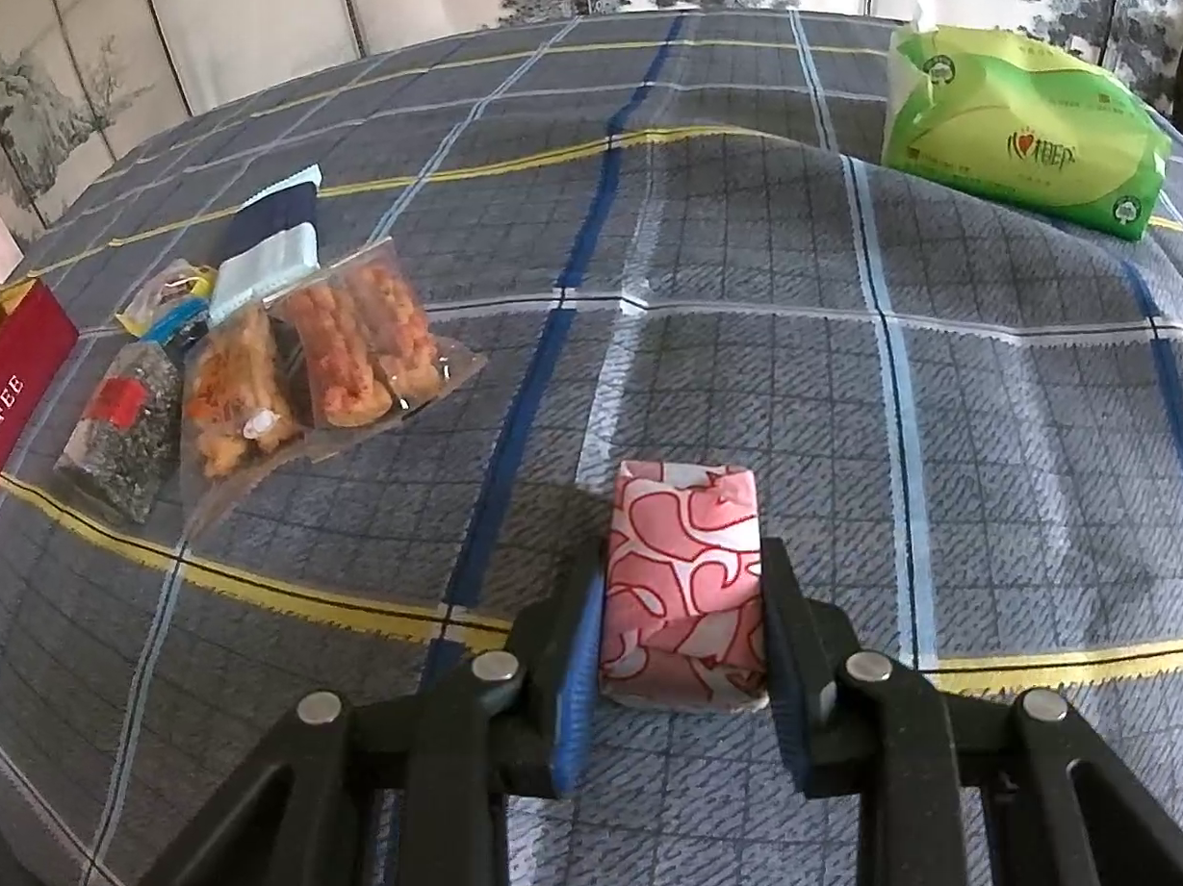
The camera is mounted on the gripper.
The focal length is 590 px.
Operator: Do you know how wide the pink patterned packet is? Report lengths in centimetres. Answer in a sentence.
Robot: From the image, the width of the pink patterned packet is estimated at 2.8 centimetres.
Operator: Quick one: depth of the green tissue pack? Report lengths in centimetres. Answer in a sentence.
Robot: The green tissue pack lies at roughly 19.8 centimetres from the camera.
Operator: Which is nearer to the camera, would you say: the table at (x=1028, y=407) or the pink patterned packet? Answer in a sentence.
Robot: Measured from the camera, the closer of the table and the pink patterned packet is the pink patterned packet.
